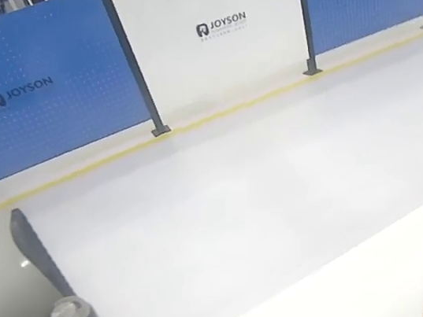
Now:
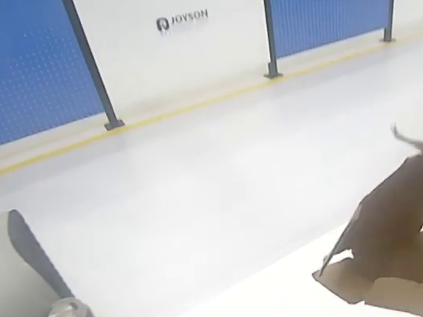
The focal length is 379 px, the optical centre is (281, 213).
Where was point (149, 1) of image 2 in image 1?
[188, 9]
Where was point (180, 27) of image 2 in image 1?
[219, 32]
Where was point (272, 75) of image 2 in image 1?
[311, 71]
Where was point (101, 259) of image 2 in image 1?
[154, 261]
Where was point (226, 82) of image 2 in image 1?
[266, 81]
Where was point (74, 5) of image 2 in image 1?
[118, 19]
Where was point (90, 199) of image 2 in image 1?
[141, 204]
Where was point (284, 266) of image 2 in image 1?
[333, 270]
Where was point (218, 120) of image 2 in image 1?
[260, 121]
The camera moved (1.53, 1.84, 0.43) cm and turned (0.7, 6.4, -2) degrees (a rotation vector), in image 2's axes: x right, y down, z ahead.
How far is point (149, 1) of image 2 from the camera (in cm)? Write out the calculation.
Same point in image 1: (188, 9)
Lens distortion: too large to triangulate
Depth by eye ≈ 269.7 cm
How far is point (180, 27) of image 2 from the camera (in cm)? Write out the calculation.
Same point in image 1: (219, 32)
Lens distortion: small
Corrected for the turn = (219, 32) rotated by (-0.7, -6.4, 2) degrees = (182, 31)
Disparity in y = 31 - 27 = 4 px, too small to triangulate
Depth by eye ≈ 289.4 cm
